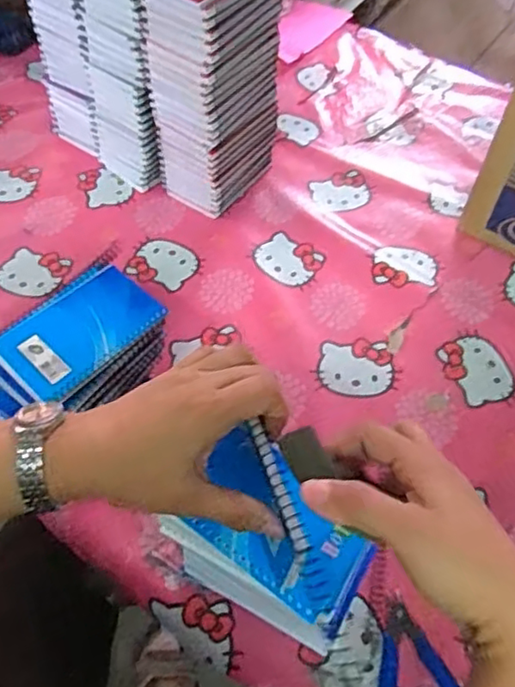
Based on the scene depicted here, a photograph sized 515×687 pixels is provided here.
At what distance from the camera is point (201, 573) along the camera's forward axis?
1.753ft

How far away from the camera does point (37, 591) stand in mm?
665

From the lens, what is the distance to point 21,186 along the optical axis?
0.803 meters

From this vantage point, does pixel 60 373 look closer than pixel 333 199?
Yes

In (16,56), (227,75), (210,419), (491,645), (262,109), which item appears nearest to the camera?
(491,645)

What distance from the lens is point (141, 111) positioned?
71.6 cm

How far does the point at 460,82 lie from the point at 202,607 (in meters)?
0.850

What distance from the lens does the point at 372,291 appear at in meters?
0.734

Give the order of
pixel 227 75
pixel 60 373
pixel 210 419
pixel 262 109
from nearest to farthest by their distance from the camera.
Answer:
pixel 210 419, pixel 60 373, pixel 227 75, pixel 262 109

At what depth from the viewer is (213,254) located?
2.474ft

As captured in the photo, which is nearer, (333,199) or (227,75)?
(227,75)

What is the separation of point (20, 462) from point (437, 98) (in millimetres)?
866

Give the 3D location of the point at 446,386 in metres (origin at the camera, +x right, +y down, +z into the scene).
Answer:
(0.197, 0.043, 0.665)

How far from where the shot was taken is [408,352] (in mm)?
687

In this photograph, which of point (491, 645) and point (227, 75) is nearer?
point (491, 645)

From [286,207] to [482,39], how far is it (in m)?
1.184

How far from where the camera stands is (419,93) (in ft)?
3.153

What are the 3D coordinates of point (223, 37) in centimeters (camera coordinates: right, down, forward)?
(-3.3, -30.2, 59.4)

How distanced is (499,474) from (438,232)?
327 millimetres

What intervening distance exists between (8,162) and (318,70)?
0.504 m

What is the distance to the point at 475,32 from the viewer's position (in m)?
1.627

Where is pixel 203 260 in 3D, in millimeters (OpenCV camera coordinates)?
(-67, -103, 749)

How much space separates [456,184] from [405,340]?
284mm
